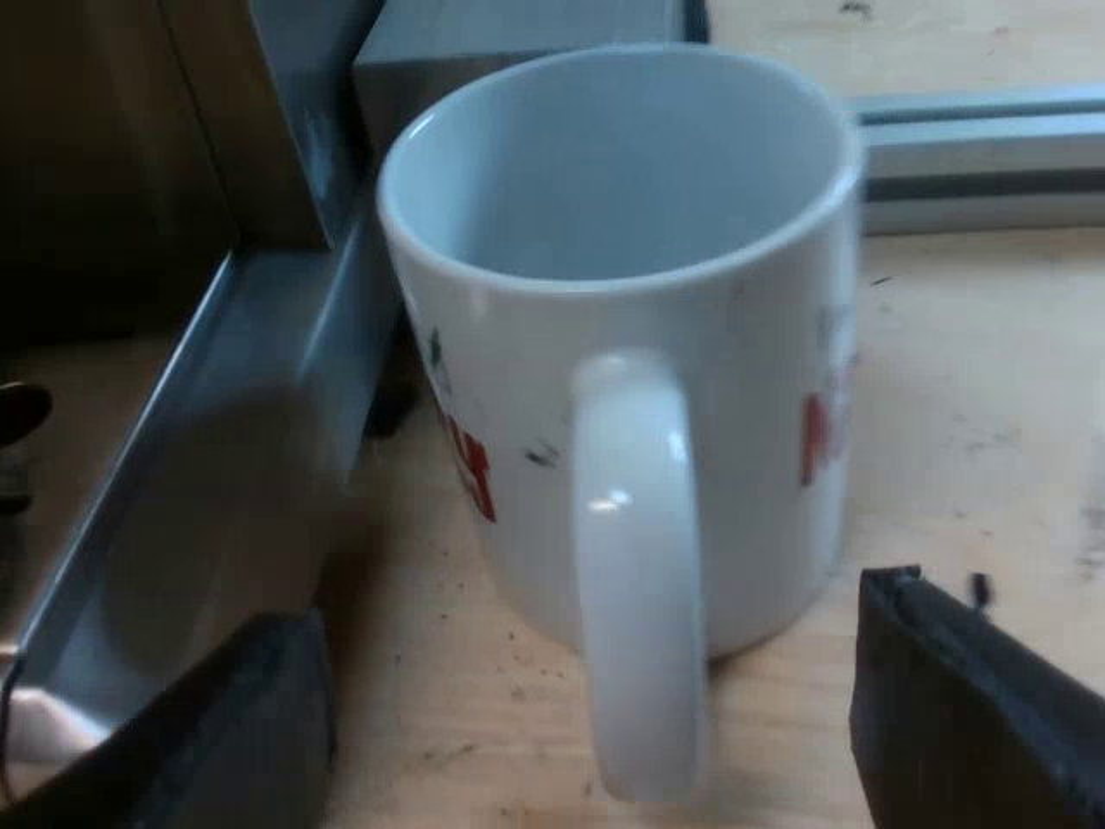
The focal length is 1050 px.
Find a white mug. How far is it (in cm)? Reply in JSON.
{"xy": [624, 223], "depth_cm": 22.4}
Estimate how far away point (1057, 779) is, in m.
0.08
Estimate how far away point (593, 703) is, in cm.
14.5
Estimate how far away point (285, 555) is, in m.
0.20
